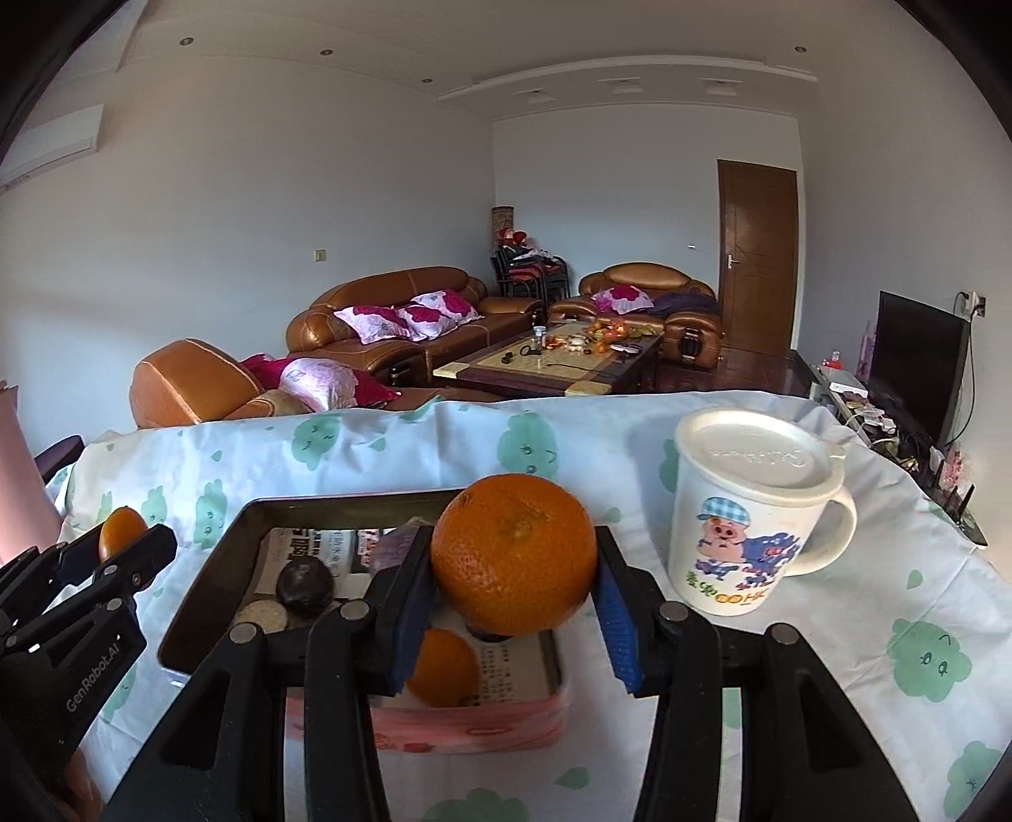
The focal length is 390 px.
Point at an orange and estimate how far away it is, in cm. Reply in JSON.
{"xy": [514, 549], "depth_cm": 9.1}
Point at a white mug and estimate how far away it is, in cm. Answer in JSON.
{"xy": [739, 458], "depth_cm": 17.5}
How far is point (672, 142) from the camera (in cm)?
301.7
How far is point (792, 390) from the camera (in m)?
2.72
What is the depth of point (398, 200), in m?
2.94
